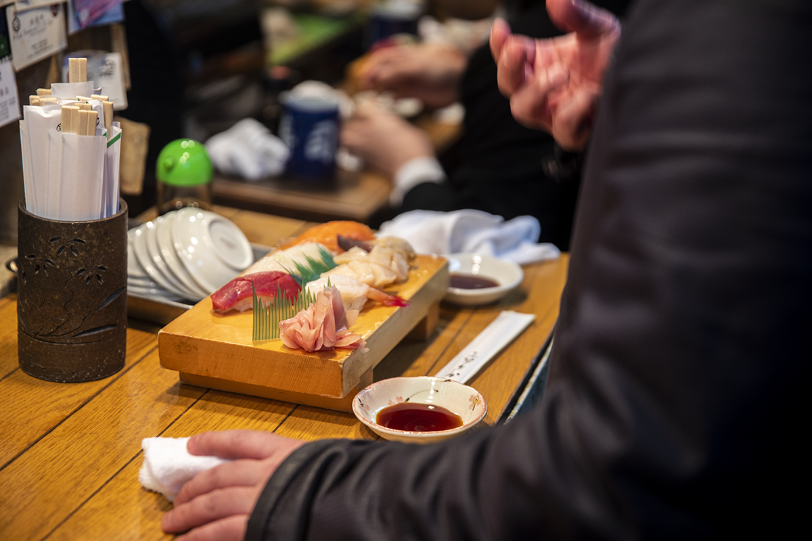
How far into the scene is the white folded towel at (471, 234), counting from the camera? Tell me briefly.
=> 127.7cm, roughly.
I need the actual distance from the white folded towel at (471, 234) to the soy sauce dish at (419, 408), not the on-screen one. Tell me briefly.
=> They're about 37.7cm apart.
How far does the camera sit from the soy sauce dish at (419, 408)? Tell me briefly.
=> The depth is 93.5cm.
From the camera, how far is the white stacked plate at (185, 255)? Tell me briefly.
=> About 106.0cm from the camera.
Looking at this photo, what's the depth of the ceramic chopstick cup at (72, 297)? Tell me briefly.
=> It's 92.3cm away.
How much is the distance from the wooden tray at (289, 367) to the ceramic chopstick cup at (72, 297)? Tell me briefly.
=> I'd say 17.7cm.
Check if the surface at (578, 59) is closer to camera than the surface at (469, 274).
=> Yes
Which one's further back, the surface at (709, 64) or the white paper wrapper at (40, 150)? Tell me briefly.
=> Looks like the white paper wrapper at (40, 150).
